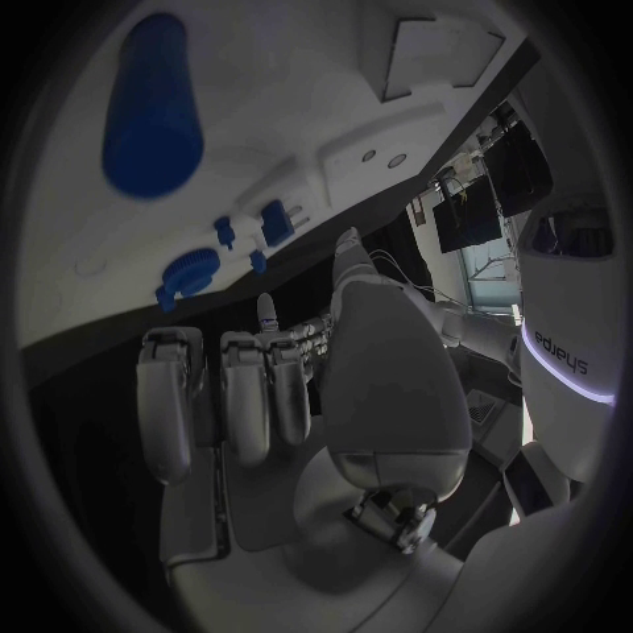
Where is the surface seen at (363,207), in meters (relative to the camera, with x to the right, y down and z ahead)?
(0.093, -0.161, 0.295)

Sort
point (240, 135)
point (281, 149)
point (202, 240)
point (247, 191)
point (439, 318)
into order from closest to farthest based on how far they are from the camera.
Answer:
point (240, 135) < point (281, 149) < point (247, 191) < point (202, 240) < point (439, 318)

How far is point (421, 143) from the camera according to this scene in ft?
0.411

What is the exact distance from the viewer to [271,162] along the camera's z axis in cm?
9.5

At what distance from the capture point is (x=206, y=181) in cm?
7.9

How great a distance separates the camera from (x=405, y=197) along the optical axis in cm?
34.1

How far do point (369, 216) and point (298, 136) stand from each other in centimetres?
35.1

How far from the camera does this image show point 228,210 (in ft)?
0.385

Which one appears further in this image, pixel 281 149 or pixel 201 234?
pixel 201 234

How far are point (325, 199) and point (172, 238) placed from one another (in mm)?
158

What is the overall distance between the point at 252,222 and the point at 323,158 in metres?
0.084

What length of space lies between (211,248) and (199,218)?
5.4 centimetres

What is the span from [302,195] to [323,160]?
39 millimetres

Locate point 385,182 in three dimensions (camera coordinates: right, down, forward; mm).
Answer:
(99, -146, 203)

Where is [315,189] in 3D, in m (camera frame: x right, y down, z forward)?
(0.003, -0.099, 0.155)

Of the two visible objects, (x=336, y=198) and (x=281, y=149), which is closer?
(x=281, y=149)

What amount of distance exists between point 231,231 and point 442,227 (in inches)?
62.72

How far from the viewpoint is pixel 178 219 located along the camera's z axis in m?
0.090

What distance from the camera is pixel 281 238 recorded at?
0.426 feet

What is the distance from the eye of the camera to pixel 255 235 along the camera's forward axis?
18.3 centimetres

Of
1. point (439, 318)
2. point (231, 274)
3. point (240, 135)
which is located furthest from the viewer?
point (439, 318)

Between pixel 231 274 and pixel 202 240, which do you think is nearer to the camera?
pixel 202 240

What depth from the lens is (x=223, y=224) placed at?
123 mm
